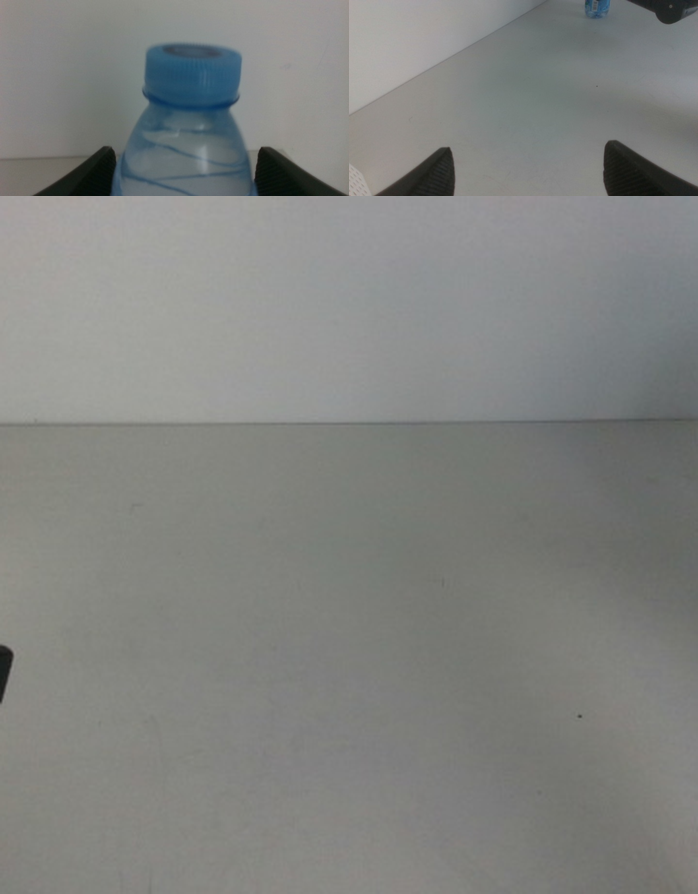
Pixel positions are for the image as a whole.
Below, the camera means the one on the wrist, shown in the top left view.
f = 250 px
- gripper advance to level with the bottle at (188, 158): 0.133m
